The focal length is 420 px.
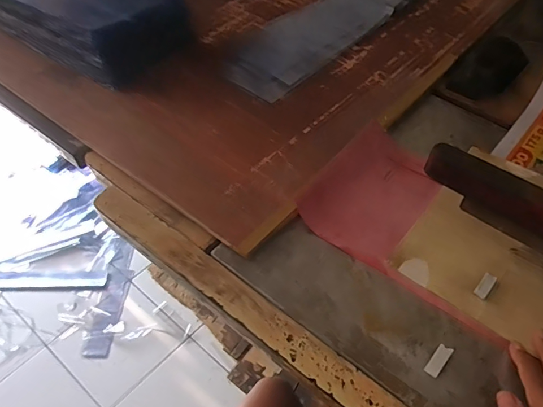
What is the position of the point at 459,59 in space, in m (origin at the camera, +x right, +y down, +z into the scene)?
(0.284, -0.213, 0.631)

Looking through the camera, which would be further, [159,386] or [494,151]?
[159,386]

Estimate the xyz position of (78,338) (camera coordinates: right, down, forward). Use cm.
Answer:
(-59.1, 42.5, 132.8)

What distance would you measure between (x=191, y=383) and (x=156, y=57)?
0.96 meters

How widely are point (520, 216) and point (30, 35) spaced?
70.1 cm

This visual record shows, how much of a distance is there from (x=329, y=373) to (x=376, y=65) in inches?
18.17

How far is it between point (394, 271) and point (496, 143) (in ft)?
0.85

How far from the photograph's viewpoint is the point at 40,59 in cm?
66.3

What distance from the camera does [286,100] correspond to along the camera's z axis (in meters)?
0.59

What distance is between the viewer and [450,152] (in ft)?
1.31

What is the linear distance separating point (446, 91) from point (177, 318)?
107.9 cm

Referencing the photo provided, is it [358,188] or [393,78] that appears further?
[393,78]

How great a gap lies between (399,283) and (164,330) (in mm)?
1084

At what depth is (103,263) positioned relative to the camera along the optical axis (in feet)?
4.92

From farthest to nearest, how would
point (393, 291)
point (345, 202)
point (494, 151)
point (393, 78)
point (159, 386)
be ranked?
point (159, 386) → point (393, 78) → point (494, 151) → point (345, 202) → point (393, 291)

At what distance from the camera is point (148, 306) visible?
1394mm

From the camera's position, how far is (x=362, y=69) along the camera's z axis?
2.061 feet

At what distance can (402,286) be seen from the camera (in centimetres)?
40.6

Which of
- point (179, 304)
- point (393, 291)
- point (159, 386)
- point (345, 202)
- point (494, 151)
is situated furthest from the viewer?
point (179, 304)

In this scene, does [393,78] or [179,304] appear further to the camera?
[179,304]

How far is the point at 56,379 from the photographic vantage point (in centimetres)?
126.4

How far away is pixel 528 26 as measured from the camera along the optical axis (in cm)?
66.3

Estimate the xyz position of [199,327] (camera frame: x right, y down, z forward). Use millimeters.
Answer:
(-223, 402, 1338)
